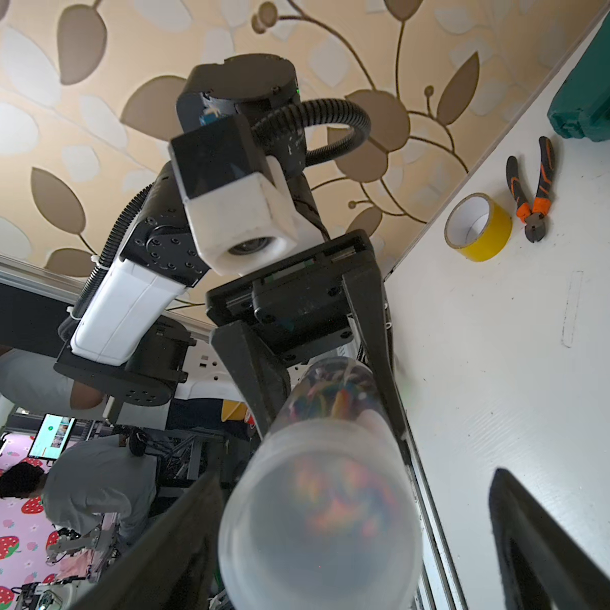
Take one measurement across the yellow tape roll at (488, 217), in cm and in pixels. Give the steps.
Real size: about 10.1 cm
Edges: (454, 208), (501, 249)
Apparent size = sqrt((501 - 454)^2 + (249 - 208)^2) = 62 px
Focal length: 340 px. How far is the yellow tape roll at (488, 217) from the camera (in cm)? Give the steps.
Depth = focal length * real size / apparent size = 340 * 10.1 / 62 = 55.4 cm
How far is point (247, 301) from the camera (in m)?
0.195
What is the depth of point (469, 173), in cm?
69.4
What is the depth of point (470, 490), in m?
0.434
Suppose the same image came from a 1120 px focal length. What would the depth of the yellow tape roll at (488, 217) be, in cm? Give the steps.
Depth = focal length * real size / apparent size = 1120 * 10.1 / 62 = 182.5 cm
